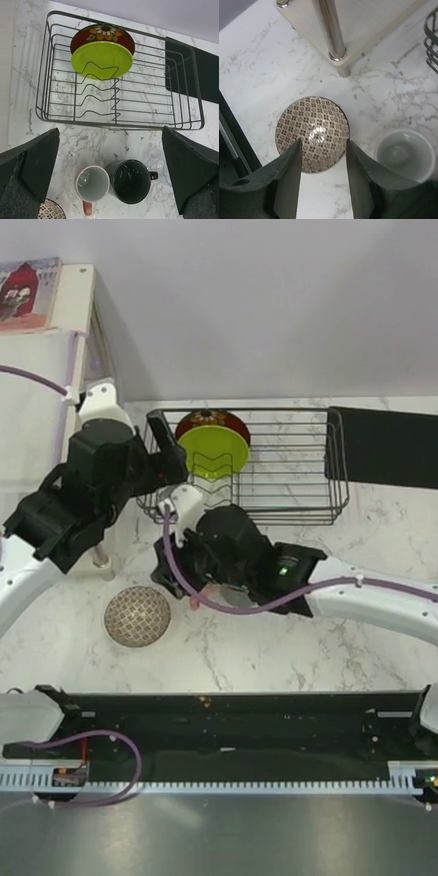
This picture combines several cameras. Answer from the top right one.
find the forward offset of the small bowl at (x=312, y=130) from the fingertips along the gripper's axis
Round it.
11 centimetres.
Along the tool's pointing axis, how far past the tip is the cup at (x=404, y=154)? Round it.
7 centimetres.
teleop check: sideways distance from claw to the small bowl at (x=312, y=130)? Round it.
2 centimetres to the left.
